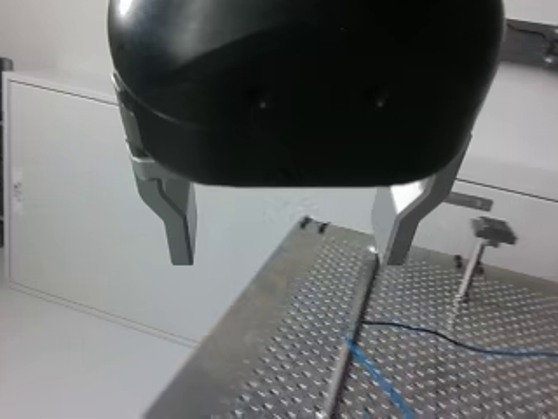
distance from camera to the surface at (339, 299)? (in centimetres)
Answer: 63 centimetres.
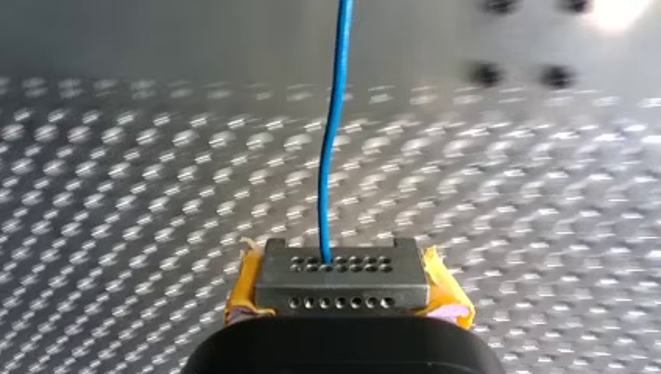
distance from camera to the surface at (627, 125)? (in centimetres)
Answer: 21 centimetres.
